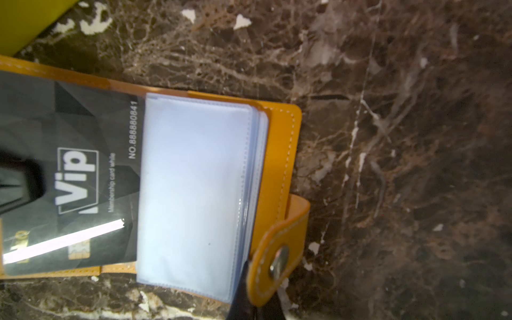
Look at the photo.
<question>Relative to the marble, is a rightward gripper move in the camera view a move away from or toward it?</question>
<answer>Toward</answer>
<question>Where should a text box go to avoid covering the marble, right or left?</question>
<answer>Left</answer>
